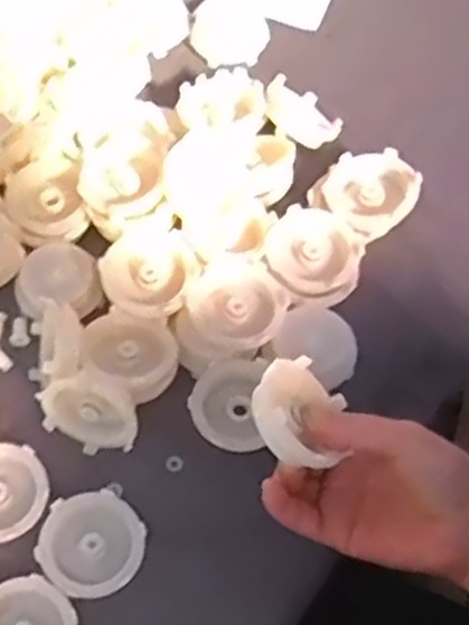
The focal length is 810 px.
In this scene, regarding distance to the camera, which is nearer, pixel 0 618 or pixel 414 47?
pixel 0 618

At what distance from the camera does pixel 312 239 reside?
50.9 cm

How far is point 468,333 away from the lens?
0.498 meters

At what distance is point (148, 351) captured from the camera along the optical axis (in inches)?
18.44

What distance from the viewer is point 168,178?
1.558 ft

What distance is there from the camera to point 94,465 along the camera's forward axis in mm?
454

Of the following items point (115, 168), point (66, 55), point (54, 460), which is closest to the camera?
point (54, 460)

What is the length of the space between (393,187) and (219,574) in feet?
0.846

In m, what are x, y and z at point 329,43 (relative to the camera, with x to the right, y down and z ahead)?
(0.068, -0.193, 0.609)

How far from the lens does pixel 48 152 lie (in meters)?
0.511

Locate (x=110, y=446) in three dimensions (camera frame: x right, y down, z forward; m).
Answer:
(-0.070, 0.076, 0.453)

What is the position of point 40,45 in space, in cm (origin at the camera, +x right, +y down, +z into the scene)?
(-13.3, -18.3, 56.6)

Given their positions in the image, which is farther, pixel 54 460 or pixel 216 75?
pixel 216 75

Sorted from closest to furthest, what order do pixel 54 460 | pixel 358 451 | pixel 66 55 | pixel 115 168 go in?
pixel 358 451 < pixel 54 460 < pixel 115 168 < pixel 66 55

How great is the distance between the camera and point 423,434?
0.384m

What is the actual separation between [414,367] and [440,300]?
0.164ft

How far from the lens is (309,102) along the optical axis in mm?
560

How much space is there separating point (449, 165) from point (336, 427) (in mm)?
243

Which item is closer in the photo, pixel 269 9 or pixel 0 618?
pixel 0 618

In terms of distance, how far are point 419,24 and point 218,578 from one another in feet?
1.271

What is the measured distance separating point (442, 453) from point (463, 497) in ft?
0.074

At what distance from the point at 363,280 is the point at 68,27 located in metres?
0.276

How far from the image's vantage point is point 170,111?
548mm
